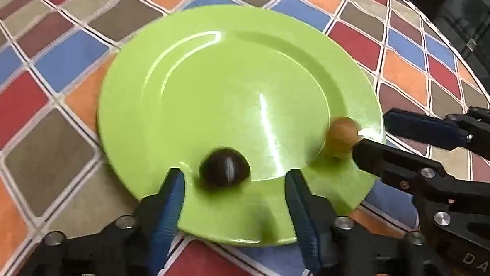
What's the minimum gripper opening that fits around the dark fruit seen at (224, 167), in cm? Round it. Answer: Approx. 3 cm.
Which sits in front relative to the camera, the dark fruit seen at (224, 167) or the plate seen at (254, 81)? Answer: The dark fruit.
